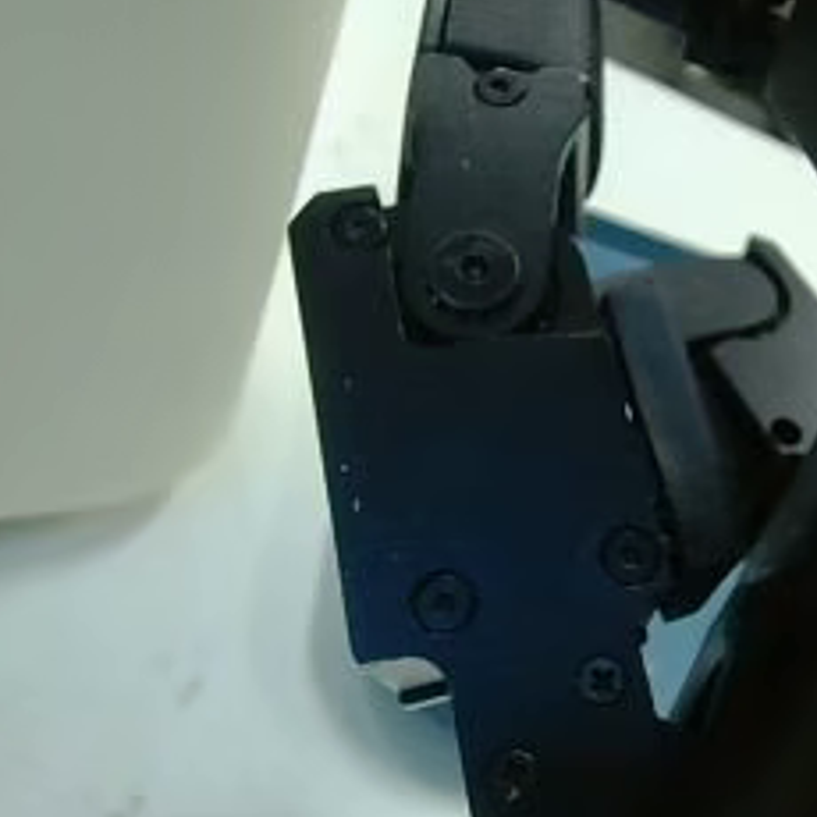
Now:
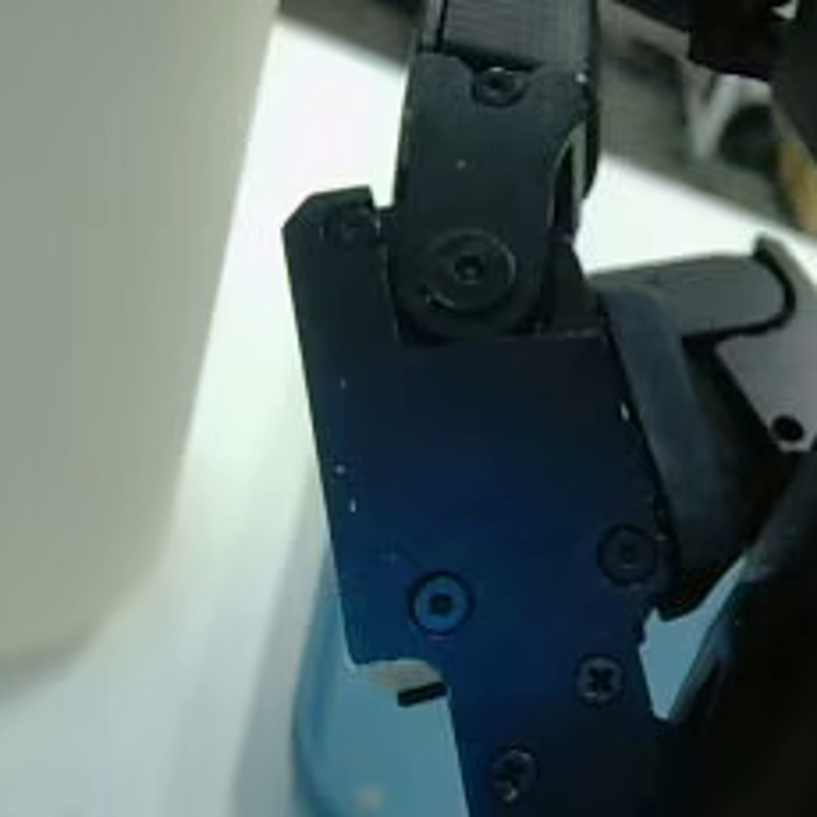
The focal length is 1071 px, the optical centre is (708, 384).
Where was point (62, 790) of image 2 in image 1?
[149, 630]
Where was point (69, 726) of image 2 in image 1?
[151, 571]
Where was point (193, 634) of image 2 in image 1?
[262, 493]
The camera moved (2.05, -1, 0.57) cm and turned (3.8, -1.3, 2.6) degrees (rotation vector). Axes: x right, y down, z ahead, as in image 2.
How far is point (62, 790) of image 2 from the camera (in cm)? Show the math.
Match in image 1: (149, 630)
Lens distortion: small
With the camera's turn undone = (149, 630) rotated by (-3.8, 1.3, -2.6) degrees = (183, 728)
Parallax in x = 183 − 62 = 121 px
Pixels from centre = 183 − 708 = -525 px
Depth = (focal length × move right − pixels from centre × move ahead) / parallax = (1071 × 2.05 − (-525) × 0.57) / 121 = (2195.55 − (-299.25)) / 121 = 2494.8 / 121 = 20.6 cm
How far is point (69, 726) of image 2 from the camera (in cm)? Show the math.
Match in image 1: (151, 571)
Lens distortion: small
With the camera's turn undone = (151, 571) rotated by (-3.8, 1.3, -2.6) degrees = (184, 667)
Parallax in x = 184 − 69 = 115 px
Pixels from centre = 184 − 708 = -524 px
Depth = (focal length × move right − pixels from centre × move ahead) / parallax = (1071 × 2.05 − (-524) × 0.57) / 115 = (2195.55 − (-298.68)) / 115 = 2494.23 / 115 = 21.7 cm
